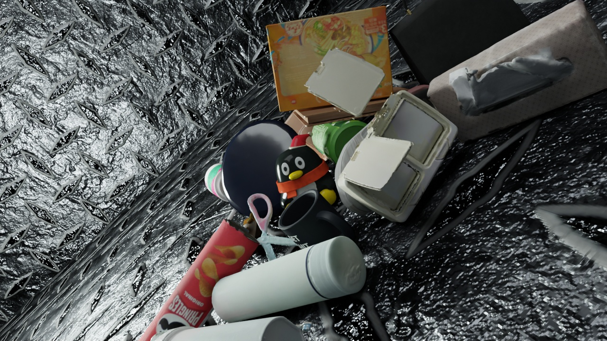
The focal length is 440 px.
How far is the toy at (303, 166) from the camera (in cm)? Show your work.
Endpoints: (295, 136), (334, 204)
True size ≈ 13.1 cm
Apparent size = sqrt((334 - 295)^2 + (204 - 136)^2) = 78 px
Distance = focal length * true size / apparent size = 440 * 13.1 / 78 = 73.9 cm
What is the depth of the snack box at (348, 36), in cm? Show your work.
Endpoints: (272, 69), (388, 51)
True size ≈ 20.1 cm
Apparent size = sqrt((388 - 272)^2 + (69 - 51)^2) = 117 px
Distance = focal length * true size / apparent size = 440 * 20.1 / 117 = 75.6 cm
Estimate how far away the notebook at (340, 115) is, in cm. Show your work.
Endpoints: (296, 115), (408, 89)
True size ≈ 20.5 cm
Apparent size = sqrt((408 - 296)^2 + (115 - 89)^2) = 115 px
Distance = focal length * true size / apparent size = 440 * 20.5 / 115 = 78.4 cm
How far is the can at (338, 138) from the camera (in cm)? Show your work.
Endpoints: (358, 120), (328, 159)
True size ≈ 8.7 cm
Apparent size = sqrt((358 - 328)^2 + (159 - 120)^2) = 49 px
Distance = focal length * true size / apparent size = 440 * 8.7 / 49 = 78.1 cm
